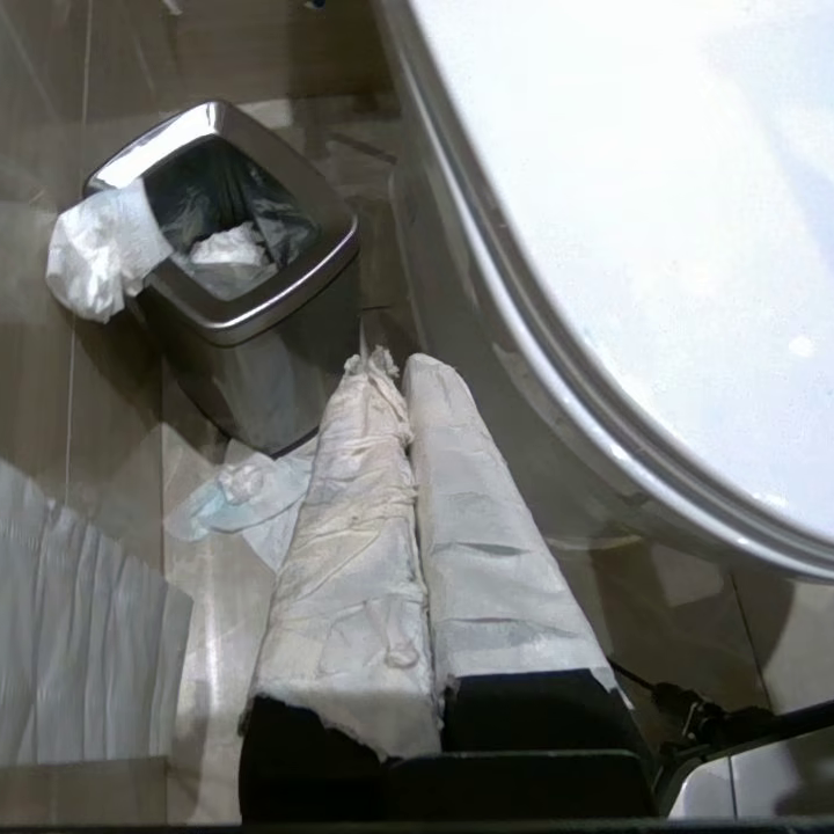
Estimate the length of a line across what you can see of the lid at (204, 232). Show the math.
Physical span ≈ 17.3 cm
Endpoints: (152, 273), (302, 157)
Span in pixels = √((302 − 152)² + (273 − 157)²) = 190 px
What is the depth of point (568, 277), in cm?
42.0
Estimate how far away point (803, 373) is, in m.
0.39
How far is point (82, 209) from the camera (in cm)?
63.8
